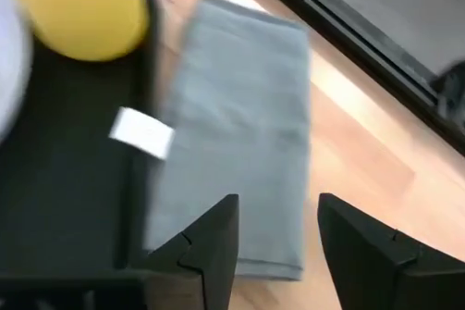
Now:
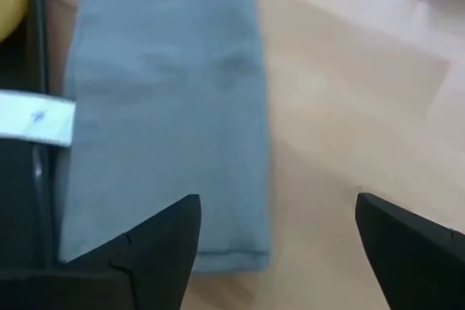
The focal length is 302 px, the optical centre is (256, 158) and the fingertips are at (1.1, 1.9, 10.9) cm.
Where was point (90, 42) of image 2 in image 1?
[190, 86]
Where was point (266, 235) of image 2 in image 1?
[302, 256]
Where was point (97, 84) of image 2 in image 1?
[192, 120]
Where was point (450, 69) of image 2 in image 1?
[415, 178]
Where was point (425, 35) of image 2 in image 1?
[406, 153]
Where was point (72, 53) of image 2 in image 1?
[174, 89]
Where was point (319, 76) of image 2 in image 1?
[342, 161]
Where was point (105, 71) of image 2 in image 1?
[199, 112]
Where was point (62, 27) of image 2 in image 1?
[163, 64]
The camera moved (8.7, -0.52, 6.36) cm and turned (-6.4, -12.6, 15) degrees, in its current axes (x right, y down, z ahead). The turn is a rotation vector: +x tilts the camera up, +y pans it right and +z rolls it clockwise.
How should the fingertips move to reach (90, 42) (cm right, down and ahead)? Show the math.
In image 1: (190, 86)
Lens distortion: small
Without the rotation = (190, 86) rotated by (6.4, 12.6, -15) degrees = (235, 63)
Shift in x = 235 − 90 = 145 px
Pixels from centre = 235 − 256 = -21 px
Depth = (focal length × move right − pixels from centre × move ahead) ÷ shift = (302 × 8.7 − (-21) × 6.36) ÷ 145 = (2627.4 − (-133.56)) ÷ 145 = 2760.96 ÷ 145 = 19.0 cm
Right of the camera ≈ -10.6 cm
Down from the camera ≈ -7.4 cm
Offset = (right, down, depth) − fingertips = (-10.6, -7.4, 19.0) − (1.1, 1.9, 10.9) = (-11.7, -9.3, 8.1) cm
Between the fingers? no
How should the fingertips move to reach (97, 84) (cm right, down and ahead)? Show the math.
In image 1: (192, 120)
Lens distortion: small
Without the rotation = (192, 120) rotated by (6.4, 12.6, -15) degrees = (246, 96)
Shift in x = 246 − 97 = 149 px
Pixels from centre = 246 − 256 = -10 px
Depth = (focal length × move right − pixels from centre × move ahead) ÷ shift = (302 × 8.7 − (-10) × 6.36) ÷ 149 = (2627.4 − (-63.6)) ÷ 149 = 2691 ÷ 149 = 18.1 cm
Right of the camera ≈ -9.7 cm
Down from the camera ≈ -4.4 cm
Offset = (right, down, depth) − fingertips = (-9.7, -4.4, 18.1) − (1.1, 1.9, 10.9) = (-10.8, -6.3, 7.2) cm
Between the fingers? no
